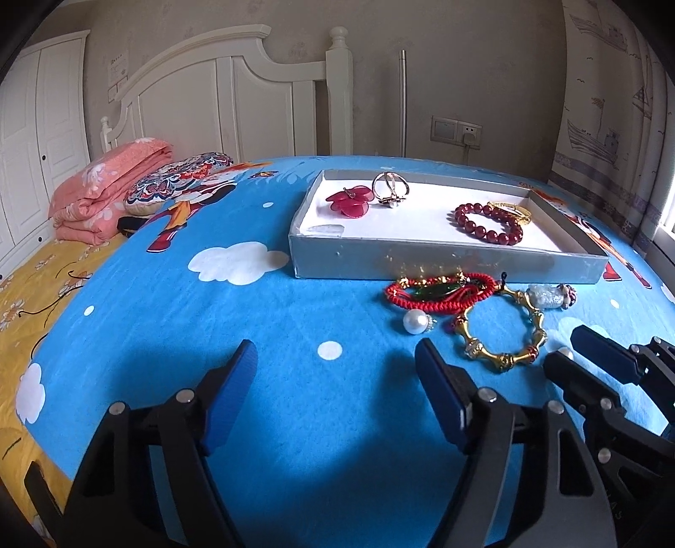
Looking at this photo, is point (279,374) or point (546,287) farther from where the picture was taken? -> point (546,287)
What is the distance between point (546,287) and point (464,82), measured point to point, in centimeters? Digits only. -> 81.9
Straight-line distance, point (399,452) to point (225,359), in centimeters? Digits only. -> 9.8
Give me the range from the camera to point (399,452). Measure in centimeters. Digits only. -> 8.7
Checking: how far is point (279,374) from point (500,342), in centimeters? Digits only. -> 12.4
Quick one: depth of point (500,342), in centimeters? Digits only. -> 12.7
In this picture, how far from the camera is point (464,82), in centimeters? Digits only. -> 59.0
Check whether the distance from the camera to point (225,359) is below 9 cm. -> Nope
